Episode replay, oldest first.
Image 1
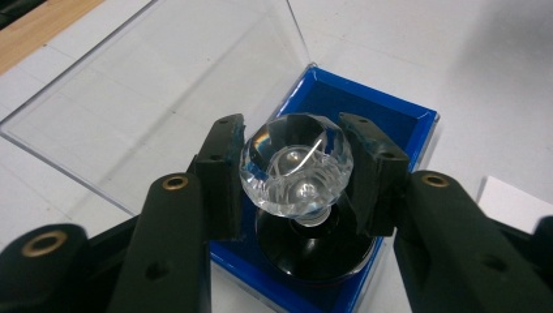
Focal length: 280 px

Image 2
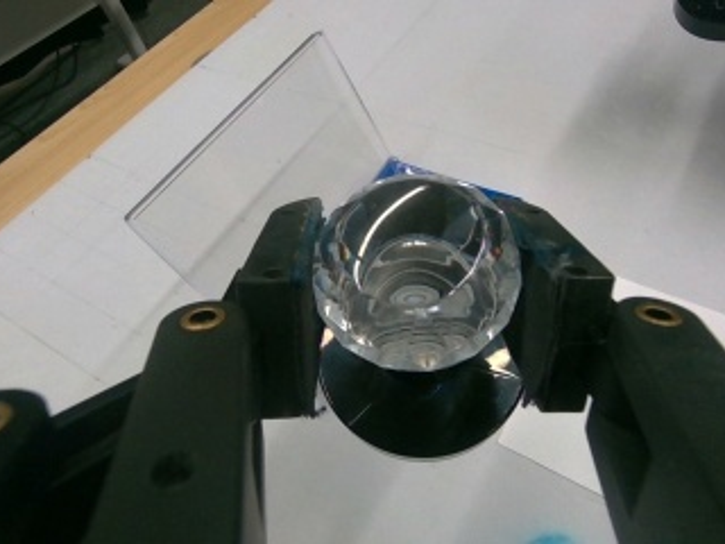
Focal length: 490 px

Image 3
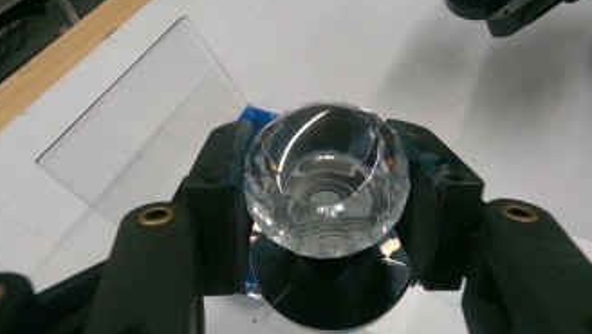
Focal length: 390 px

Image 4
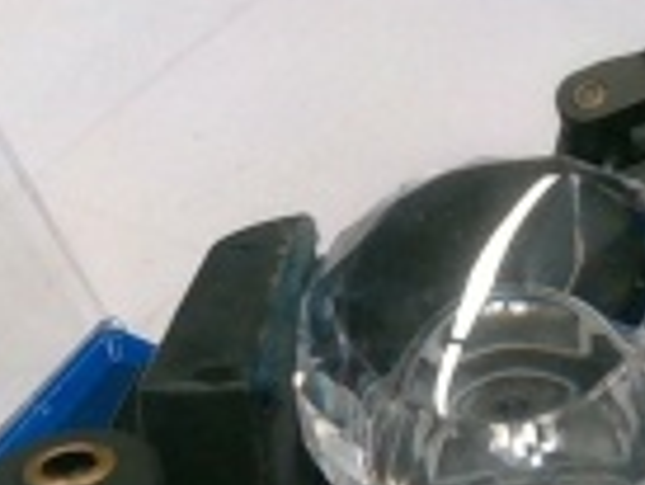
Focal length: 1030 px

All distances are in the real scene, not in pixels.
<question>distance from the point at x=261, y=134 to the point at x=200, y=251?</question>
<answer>My estimate is 6.4 centimeters.</answer>
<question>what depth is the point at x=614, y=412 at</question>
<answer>It's 7.9 centimeters away.</answer>
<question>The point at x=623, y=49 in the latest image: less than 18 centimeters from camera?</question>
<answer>No</answer>
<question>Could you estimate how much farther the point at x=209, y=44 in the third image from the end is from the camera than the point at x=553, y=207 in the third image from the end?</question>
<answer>18.1 centimeters farther.</answer>
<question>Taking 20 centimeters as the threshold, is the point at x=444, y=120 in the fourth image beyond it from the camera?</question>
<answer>Yes</answer>
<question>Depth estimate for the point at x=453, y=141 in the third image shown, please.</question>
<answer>About 29.3 centimeters.</answer>
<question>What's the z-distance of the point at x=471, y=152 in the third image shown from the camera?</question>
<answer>Estimated at 28.5 centimeters.</answer>
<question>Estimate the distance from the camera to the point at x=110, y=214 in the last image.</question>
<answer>33.7 centimeters from the camera.</answer>
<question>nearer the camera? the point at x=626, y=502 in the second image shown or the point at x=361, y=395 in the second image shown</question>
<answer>That would be the point at x=626, y=502 in the second image shown.</answer>
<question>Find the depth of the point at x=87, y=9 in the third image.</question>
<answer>That's 178.0 centimeters.</answer>
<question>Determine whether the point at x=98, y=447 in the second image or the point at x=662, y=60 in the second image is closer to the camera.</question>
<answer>The closer one is the point at x=98, y=447 in the second image.</answer>
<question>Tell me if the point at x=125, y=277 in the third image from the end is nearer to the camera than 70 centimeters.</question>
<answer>Yes</answer>
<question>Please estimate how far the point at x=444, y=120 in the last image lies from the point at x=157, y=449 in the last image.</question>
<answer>It's about 31.2 centimeters.</answer>
